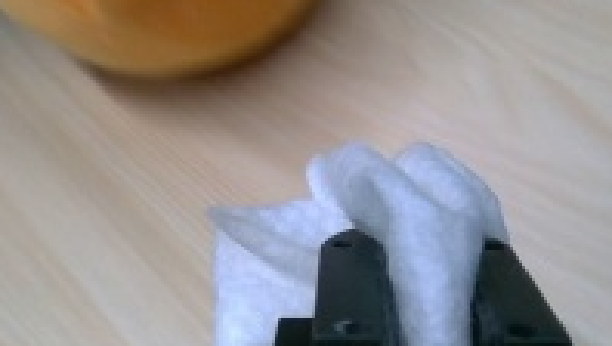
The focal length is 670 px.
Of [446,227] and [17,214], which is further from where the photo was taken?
[17,214]

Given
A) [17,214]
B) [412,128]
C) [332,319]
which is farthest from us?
[17,214]

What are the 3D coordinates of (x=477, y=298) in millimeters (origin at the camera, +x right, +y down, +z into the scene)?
(22, 16, 82)

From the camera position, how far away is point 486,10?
0.798 ft

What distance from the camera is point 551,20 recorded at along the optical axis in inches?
9.10

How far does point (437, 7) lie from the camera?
25.2 centimetres

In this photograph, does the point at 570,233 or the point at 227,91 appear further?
the point at 227,91

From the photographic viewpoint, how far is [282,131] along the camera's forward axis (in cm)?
23.1

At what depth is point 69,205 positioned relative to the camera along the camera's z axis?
0.236 metres

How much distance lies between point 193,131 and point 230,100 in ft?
0.059

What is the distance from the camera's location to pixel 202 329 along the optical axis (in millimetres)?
188

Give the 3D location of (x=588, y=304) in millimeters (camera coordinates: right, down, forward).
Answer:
(70, 33, 161)

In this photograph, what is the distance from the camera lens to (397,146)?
0.697ft

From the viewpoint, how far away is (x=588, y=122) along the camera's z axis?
19.8cm

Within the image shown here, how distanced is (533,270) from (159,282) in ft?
0.356

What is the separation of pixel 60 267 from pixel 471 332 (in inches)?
6.66

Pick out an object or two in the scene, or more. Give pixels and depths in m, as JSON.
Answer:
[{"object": "white wipe", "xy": [415, 264], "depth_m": 0.085}]
